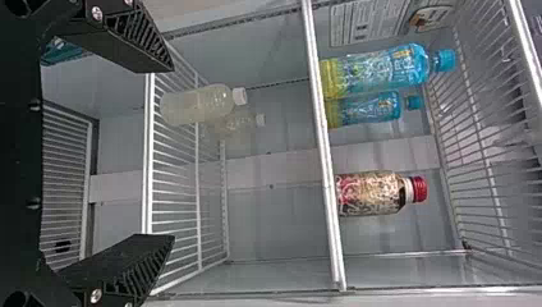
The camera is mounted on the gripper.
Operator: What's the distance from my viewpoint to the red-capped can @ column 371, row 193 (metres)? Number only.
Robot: 0.392
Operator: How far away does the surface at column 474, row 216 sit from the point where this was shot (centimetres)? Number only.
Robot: 61.1
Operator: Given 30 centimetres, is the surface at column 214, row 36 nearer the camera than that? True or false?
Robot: false
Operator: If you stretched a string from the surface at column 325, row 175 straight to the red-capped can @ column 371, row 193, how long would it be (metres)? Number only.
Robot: 0.074
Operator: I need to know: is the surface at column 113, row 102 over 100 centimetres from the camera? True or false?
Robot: false
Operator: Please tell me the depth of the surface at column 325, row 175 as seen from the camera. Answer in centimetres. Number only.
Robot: 37.9
